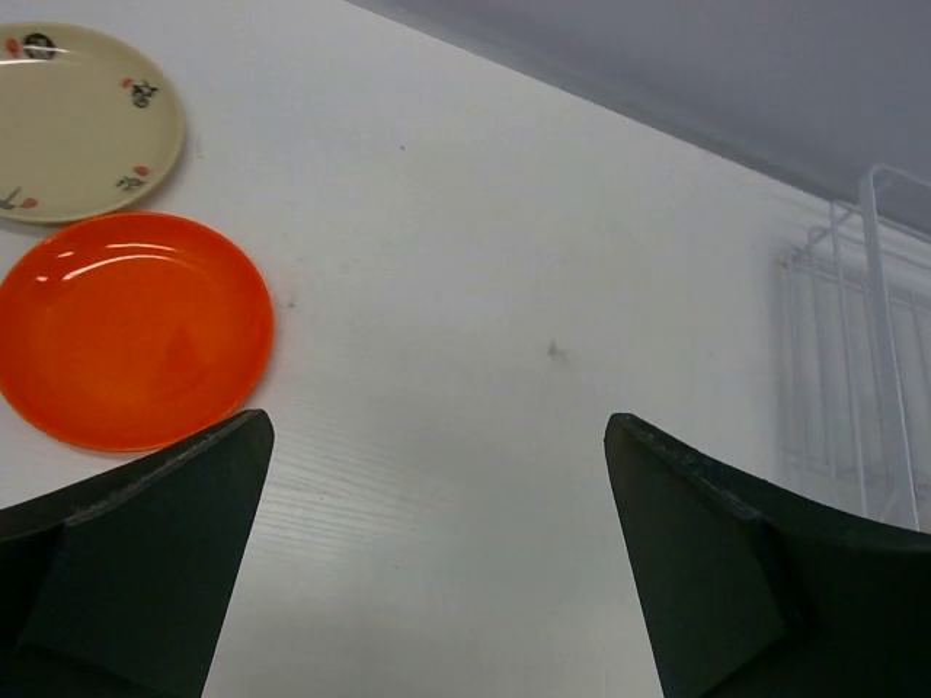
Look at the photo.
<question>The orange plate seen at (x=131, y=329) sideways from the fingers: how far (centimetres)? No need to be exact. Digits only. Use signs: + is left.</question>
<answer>19</answer>
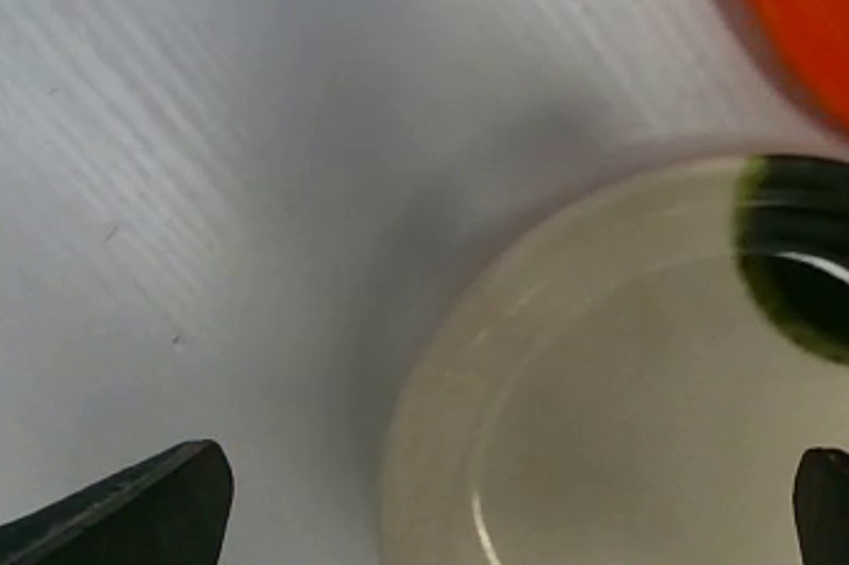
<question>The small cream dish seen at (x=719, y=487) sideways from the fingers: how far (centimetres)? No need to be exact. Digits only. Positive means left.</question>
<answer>-4</answer>
